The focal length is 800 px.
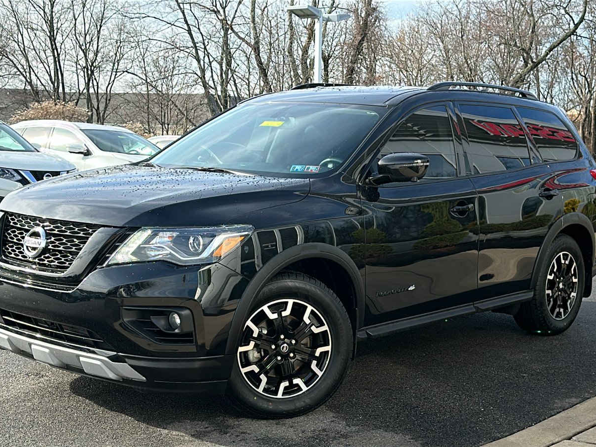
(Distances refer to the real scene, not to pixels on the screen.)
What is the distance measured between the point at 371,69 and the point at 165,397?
2902cm

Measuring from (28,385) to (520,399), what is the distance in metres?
2.92

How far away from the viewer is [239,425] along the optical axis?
4.14 metres

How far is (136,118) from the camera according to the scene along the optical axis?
49781 mm

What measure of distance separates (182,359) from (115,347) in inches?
12.4

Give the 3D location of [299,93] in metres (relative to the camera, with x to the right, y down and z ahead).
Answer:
(0.01, -0.94, 5.77)

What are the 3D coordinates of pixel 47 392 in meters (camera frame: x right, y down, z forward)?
(-1.42, 0.96, 4.56)

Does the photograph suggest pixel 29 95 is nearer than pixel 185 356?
No

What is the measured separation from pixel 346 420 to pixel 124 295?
1.40 meters

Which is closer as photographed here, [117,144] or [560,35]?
[117,144]

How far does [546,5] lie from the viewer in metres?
36.7

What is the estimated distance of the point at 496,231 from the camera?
5511 millimetres

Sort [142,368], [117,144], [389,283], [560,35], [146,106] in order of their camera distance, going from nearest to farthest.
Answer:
[142,368], [389,283], [117,144], [560,35], [146,106]

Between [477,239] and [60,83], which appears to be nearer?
[477,239]

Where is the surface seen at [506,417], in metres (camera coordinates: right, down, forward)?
(1.16, 1.08, 4.44)

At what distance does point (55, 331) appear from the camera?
3928mm

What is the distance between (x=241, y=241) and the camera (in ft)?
12.8

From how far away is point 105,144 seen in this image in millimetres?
15089

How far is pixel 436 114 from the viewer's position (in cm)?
540

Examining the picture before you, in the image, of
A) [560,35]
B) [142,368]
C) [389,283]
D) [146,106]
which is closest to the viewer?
[142,368]

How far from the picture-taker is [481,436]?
13.6 feet

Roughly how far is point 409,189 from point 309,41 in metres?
28.0

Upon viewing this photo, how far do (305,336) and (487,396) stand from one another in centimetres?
133
